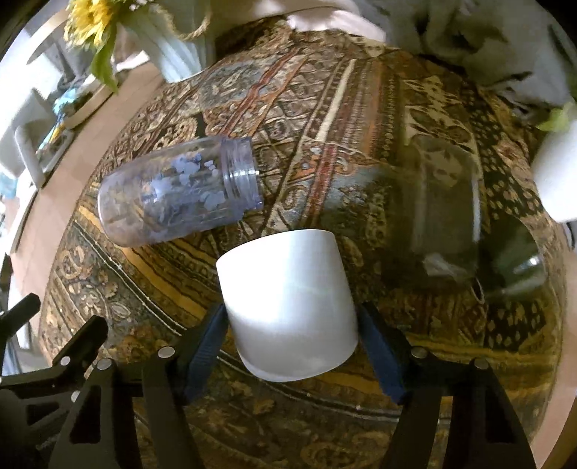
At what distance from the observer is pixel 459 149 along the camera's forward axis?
0.660ft

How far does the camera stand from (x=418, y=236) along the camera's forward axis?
0.168 metres

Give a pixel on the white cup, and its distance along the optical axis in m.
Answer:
(288, 307), 0.091 m

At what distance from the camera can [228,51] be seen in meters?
0.313

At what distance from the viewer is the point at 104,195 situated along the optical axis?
127 millimetres

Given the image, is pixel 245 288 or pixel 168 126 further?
pixel 168 126

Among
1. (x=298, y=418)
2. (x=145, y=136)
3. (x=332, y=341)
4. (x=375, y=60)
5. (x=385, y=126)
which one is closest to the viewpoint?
(x=332, y=341)

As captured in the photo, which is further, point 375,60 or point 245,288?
point 375,60

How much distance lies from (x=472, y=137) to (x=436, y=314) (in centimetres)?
23.5

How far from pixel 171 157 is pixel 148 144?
0.153m

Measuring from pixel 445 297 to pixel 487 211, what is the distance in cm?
11.2

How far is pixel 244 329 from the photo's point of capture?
97 mm

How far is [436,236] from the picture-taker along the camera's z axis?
0.545ft

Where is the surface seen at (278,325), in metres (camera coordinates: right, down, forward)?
(-0.004, 0.037, 0.090)

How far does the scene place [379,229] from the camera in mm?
172

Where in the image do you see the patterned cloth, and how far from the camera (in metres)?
(326,119), 0.221 metres

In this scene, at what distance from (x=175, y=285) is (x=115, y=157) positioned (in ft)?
0.705

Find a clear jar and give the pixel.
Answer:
(179, 190)

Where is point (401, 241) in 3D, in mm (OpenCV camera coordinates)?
(89, 5, 167)

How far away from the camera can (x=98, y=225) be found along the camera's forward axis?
19.7cm

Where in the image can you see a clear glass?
(444, 197)
